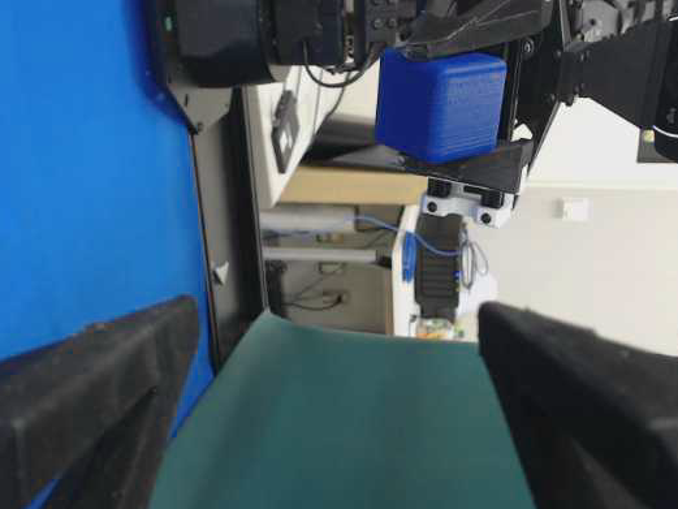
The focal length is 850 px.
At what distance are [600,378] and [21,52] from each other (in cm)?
50.5

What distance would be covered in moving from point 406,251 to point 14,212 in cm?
213.0

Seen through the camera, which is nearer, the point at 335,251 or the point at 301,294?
the point at 335,251

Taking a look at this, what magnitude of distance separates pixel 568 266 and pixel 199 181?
3371mm

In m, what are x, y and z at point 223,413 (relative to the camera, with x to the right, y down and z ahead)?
(-0.114, 0.156, 0.828)

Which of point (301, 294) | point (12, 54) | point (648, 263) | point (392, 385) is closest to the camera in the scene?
point (12, 54)

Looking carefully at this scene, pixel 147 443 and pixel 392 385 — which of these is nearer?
pixel 147 443

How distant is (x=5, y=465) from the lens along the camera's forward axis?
3.40 inches

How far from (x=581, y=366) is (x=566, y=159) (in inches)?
154.75

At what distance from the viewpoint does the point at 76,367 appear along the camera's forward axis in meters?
0.11

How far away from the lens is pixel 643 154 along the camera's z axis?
380.9cm

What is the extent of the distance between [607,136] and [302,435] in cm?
335.8

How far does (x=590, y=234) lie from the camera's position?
12.846ft

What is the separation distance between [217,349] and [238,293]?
9.3cm

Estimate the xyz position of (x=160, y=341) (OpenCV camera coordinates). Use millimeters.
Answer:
(-28, 14, 135)

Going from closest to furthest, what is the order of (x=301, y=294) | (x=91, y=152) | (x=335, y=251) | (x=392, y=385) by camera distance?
(x=91, y=152) → (x=392, y=385) → (x=335, y=251) → (x=301, y=294)

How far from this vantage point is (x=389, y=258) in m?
2.57

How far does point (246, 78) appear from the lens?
75.2 cm

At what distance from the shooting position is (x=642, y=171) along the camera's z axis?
3818mm

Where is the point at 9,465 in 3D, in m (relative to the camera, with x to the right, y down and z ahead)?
(-0.034, 0.022, 0.087)

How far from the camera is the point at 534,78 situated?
1.368ft

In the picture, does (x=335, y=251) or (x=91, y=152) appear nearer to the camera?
(x=91, y=152)

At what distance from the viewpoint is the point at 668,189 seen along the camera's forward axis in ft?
12.51
